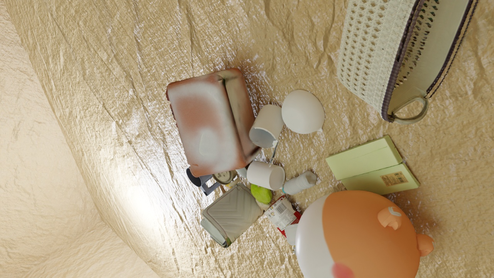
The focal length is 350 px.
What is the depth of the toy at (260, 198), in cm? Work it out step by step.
Edges: (251, 184), (265, 211)
True size ≈ 10.1 cm
Size in the image = sqrt((265 - 251)^2 + (211 - 184)^2) = 30 px
Distance from the camera = focal length * true size / size in the image = 350 * 10.1 / 30 = 117.8 cm
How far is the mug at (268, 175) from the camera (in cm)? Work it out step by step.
Edges: (247, 170), (285, 180)
True size ≈ 12.0 cm
Size in the image = sqrt((285 - 247)^2 + (180 - 170)^2) = 39 px
Distance from the camera = focal length * true size / size in the image = 350 * 12.0 / 39 = 107.7 cm
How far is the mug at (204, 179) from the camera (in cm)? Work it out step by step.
Edges: (187, 167), (213, 191)
True size ≈ 12.5 cm
Size in the image = sqrt((213 - 187)^2 + (191 - 167)^2) = 35 px
Distance from the camera = focal length * true size / size in the image = 350 * 12.5 / 35 = 125.0 cm
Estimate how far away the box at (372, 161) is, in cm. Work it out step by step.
Edges: (336, 179), (401, 156)
True size ≈ 16.0 cm
Size in the image = sqrt((401 - 336)^2 + (179 - 156)^2) = 69 px
Distance from the camera = focal length * true size / size in the image = 350 * 16.0 / 69 = 81.2 cm
